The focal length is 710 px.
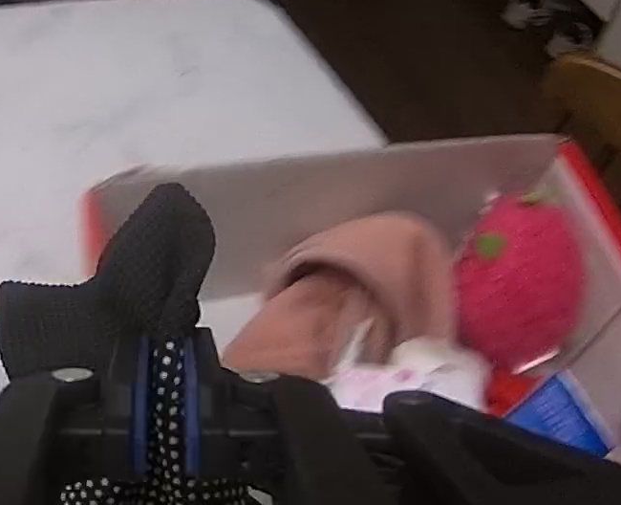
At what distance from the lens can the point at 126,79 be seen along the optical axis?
1.676 feet

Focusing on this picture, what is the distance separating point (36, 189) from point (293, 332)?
198 mm

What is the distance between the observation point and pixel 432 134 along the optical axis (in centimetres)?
170.5

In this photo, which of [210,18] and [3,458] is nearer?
[3,458]

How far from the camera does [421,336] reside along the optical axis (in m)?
0.364

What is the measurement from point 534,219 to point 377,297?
94 mm

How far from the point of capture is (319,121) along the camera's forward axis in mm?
530

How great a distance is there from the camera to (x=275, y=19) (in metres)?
0.597

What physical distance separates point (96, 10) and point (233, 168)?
0.301m

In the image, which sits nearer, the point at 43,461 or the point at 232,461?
the point at 43,461

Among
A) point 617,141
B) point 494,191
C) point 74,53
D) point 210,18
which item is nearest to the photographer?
point 494,191

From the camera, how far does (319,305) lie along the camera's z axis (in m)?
0.361

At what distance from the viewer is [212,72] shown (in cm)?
53.6

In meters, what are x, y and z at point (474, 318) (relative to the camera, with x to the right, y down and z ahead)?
(0.087, 0.035, 0.369)

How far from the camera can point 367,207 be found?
0.392m

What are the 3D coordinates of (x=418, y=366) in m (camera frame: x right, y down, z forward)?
(0.053, 0.055, 0.342)

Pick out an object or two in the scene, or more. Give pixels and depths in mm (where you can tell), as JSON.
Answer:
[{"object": "black dotted glove", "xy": [135, 282]}, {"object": "red cardboard box", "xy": [608, 234], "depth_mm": 381}]

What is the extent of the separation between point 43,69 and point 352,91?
130.6 centimetres
